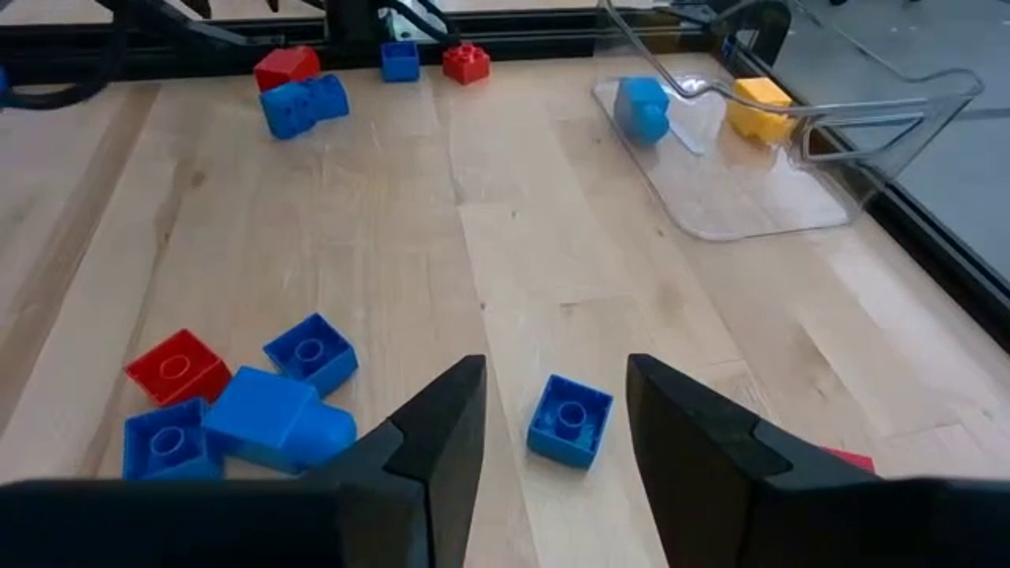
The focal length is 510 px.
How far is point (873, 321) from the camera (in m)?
0.310
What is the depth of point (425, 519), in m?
0.060
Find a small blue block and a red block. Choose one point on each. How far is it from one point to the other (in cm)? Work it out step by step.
Small blue block: at (310, 354), depth ~ 25.9 cm
Red block: at (180, 373), depth ~ 24.1 cm
Gap in the image plane ~ 5.5 cm
Depth gap = 25.9 - 24.1 = 1.8 cm
Straight-line distance = sqrt(gap in the image plane**2 + depth gap**2) = sqrt(5.5**2 + 1.8**2) = 5.8 cm
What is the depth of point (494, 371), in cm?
27.5
